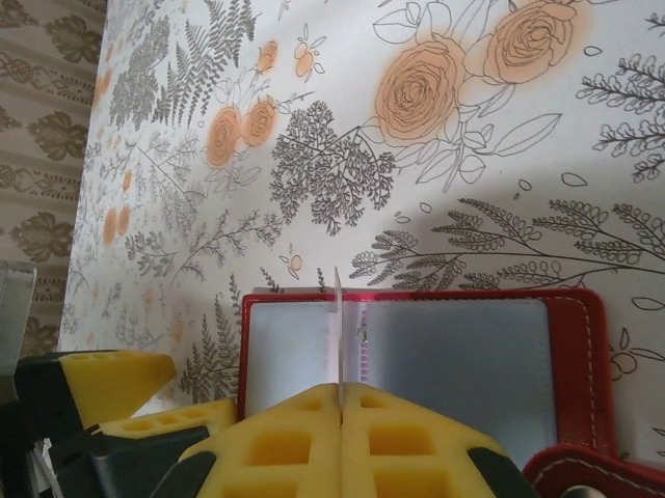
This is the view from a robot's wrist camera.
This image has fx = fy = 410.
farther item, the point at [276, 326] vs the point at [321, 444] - the point at [276, 326]
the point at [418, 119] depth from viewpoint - 15.2 cm
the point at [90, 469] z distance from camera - 13.0 cm
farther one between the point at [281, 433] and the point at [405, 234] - the point at [405, 234]
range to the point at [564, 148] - 11.5 cm
